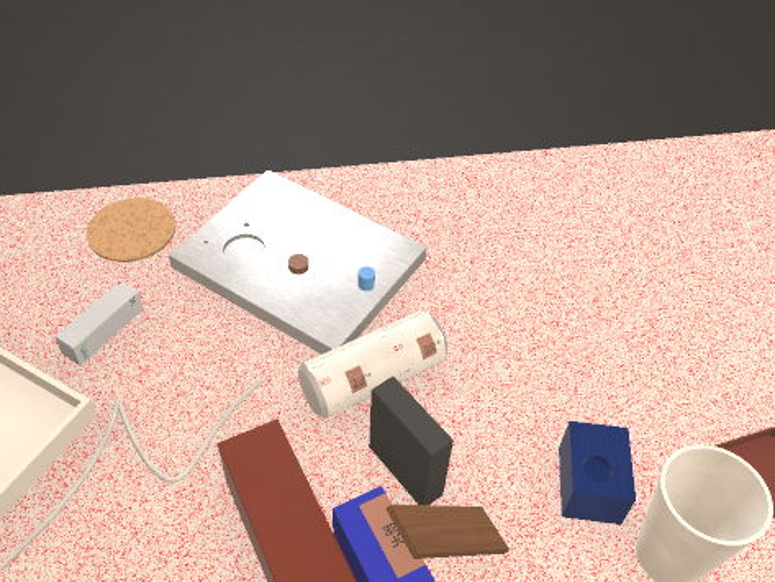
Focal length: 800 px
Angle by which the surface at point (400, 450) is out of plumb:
0°
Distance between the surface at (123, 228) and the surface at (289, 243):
19.0 centimeters
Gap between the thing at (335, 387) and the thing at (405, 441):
3.1 centimeters
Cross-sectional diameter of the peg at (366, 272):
1.7 centimeters
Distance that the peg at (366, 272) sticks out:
1.8 centimeters
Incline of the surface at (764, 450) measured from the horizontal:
0°
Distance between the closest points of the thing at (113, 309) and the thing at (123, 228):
5.2 centimeters
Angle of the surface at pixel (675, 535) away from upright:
6°
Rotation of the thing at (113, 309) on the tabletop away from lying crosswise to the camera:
57°
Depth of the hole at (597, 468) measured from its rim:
0.7 centimeters
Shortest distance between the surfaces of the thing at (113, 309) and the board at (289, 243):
5.9 centimeters
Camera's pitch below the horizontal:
49°
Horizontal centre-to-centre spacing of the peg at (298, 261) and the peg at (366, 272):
7.4 centimeters
